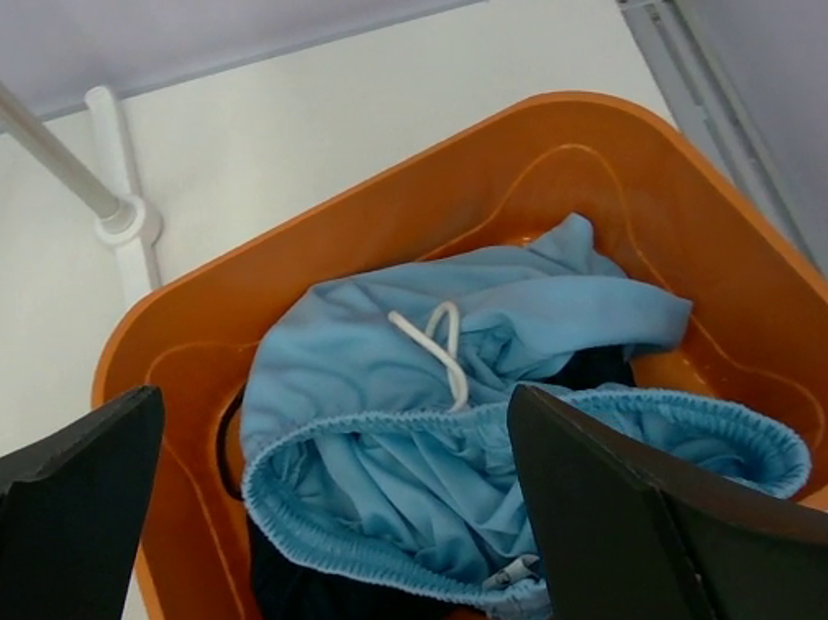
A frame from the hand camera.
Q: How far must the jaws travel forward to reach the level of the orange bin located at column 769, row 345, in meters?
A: Roughly 0.144 m.
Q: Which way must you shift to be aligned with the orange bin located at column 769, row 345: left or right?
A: Right.
